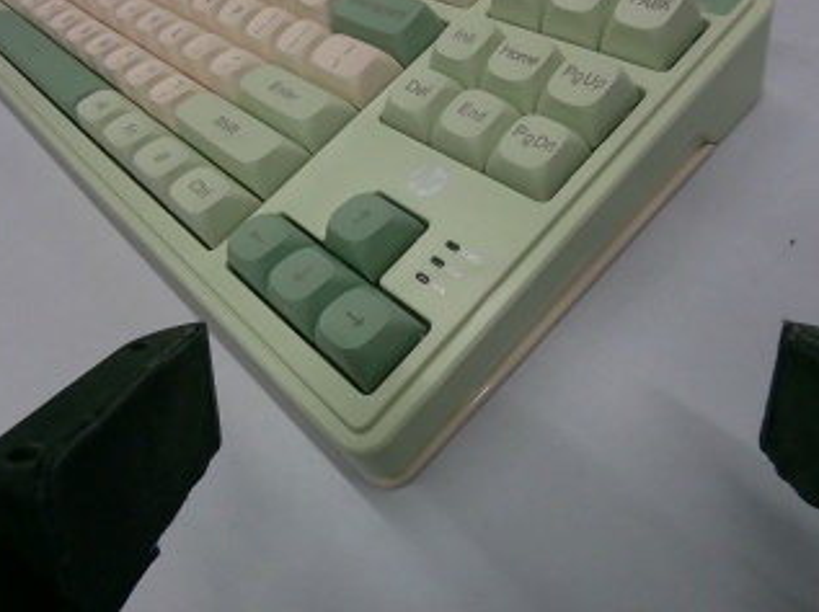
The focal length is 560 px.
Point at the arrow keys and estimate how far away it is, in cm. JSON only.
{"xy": [331, 282], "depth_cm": 12.1}
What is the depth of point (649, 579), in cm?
10.3
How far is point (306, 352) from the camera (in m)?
0.119
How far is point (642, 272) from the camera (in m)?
0.138
